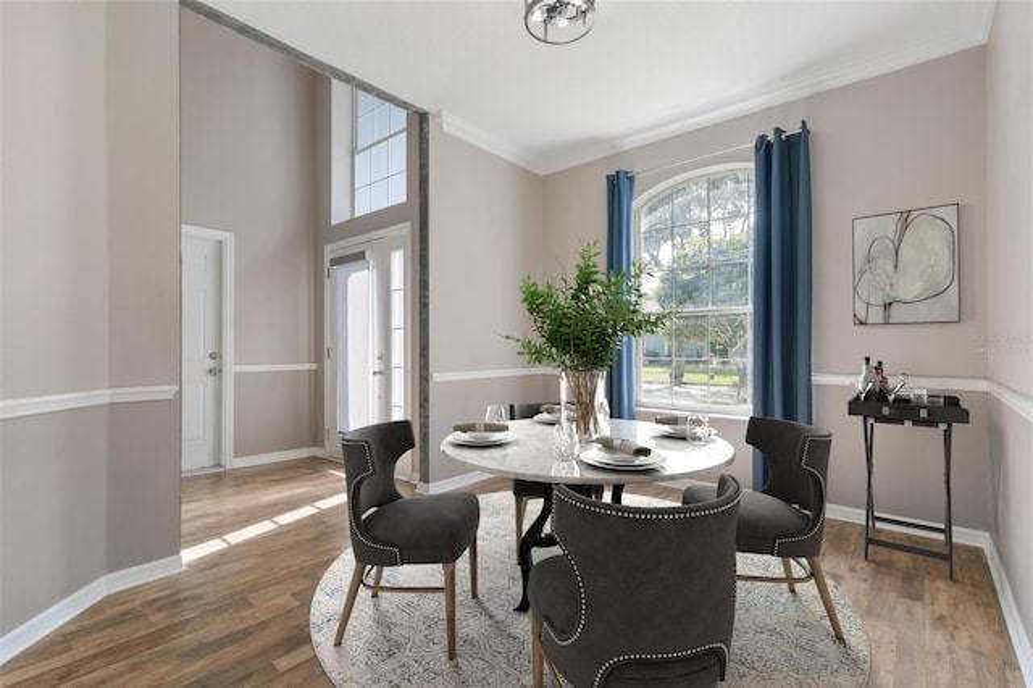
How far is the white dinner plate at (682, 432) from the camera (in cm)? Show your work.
Opposite edges: (656, 432), (718, 432)
Physical span ≈ 28.5 cm
Span in the image = 718 - 656 = 62 px
Focal length ≈ 490 px
Distance from the camera = focal length * physical span / span in the image = 490 * 28.5 / 62 = 225.2 cm
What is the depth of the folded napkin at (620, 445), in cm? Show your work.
Opposite edges: (594, 439), (652, 452)
Physical span ≈ 21.7 cm
Span in the image = sqrt((652 - 594)^2 + (452 - 439)^2) = 59 px
Distance from the camera = focal length * physical span / span in the image = 490 * 21.7 / 59 = 180.2 cm
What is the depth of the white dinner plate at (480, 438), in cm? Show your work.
Opposite edges: (445, 439), (515, 438)
Physical span ≈ 29.7 cm
Span in the image = sqrt((515 - 445)^2 + (439 - 438)^2) = 70 px
Distance from the camera = focal length * physical span / span in the image = 490 * 29.7 / 70 = 207.9 cm
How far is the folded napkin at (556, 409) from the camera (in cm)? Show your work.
Opposite edges: (540, 409), (573, 409)
Physical span ≈ 19.6 cm
Span in the image = 573 - 540 = 33 px
Distance from the camera = focal length * physical span / span in the image = 490 * 19.6 / 33 = 291.0 cm
